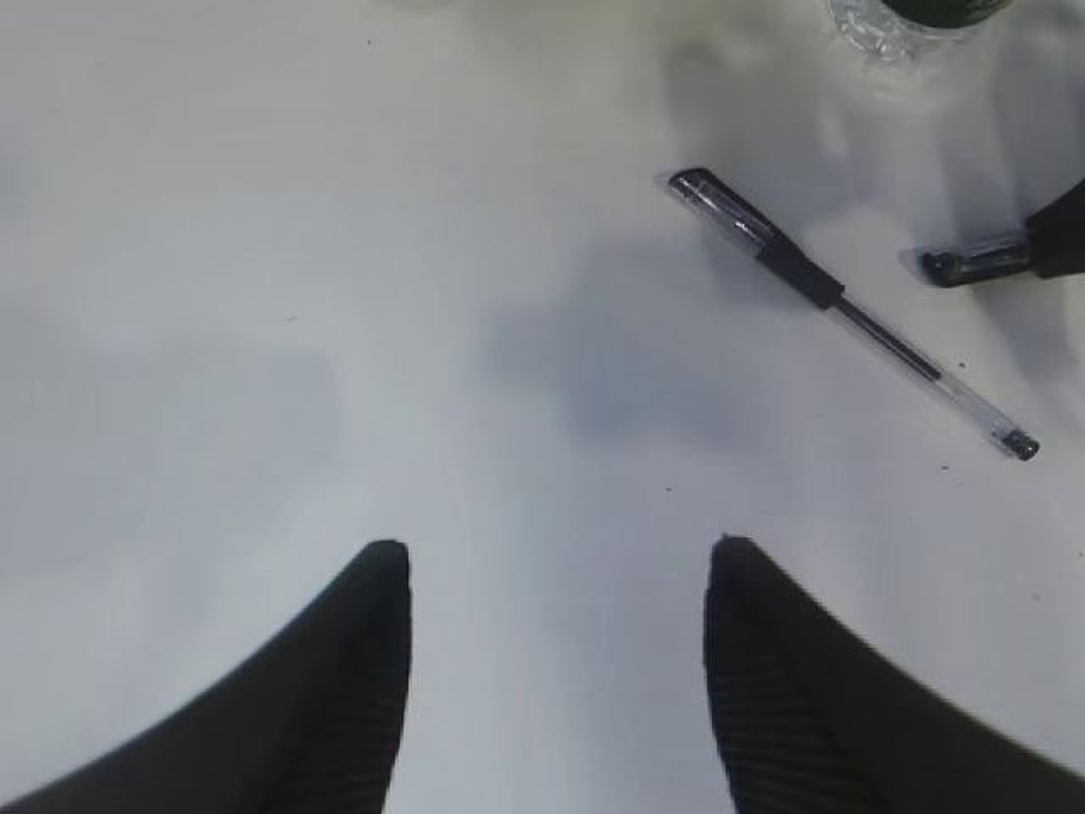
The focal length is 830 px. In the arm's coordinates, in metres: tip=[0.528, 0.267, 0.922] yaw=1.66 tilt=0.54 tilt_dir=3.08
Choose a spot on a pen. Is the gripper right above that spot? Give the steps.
Pen: pixel (699, 187)
Going straight down, the gripper lands at: (508, 557)
Gap right in the picture: about 0.061 m
Gap up in the picture: about 0.123 m
Picture right, in the arm's axes = (cos(yaw), sin(yaw)) = (cos(1.66), sin(1.66)) = (-0.089, 0.996)
Picture up, in the arm's axes = (-sin(yaw), cos(yaw)) = (-0.996, -0.089)
Move = gap right * picture right + gap up * picture up = 0.061 * (-0.089, 0.996) + 0.123 * (-0.996, -0.089) = (-0.128, 0.050) m
New position = tip + move = (0.528, 0.267) + (-0.128, 0.050) = (0.400, 0.317) m
Length of the move = sqrt((-0.128)^2 + 0.050^2) = 0.137 m
Lined up (within 0.02 m)? 0.137 >= 0.02, so no
